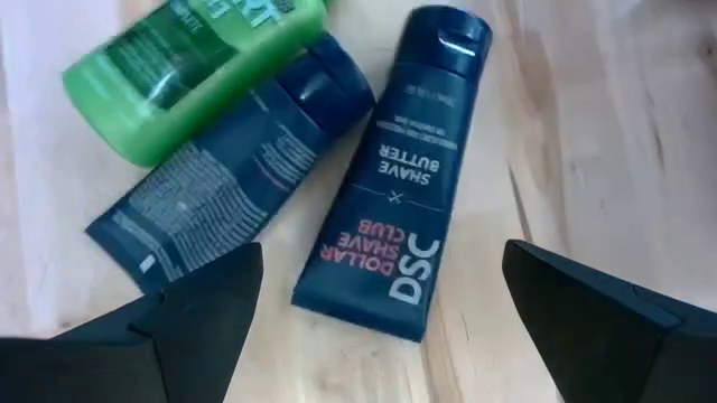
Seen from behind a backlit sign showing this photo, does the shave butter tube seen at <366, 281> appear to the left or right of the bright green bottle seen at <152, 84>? left
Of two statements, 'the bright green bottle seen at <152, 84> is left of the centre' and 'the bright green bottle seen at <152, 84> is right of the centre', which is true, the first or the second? the first
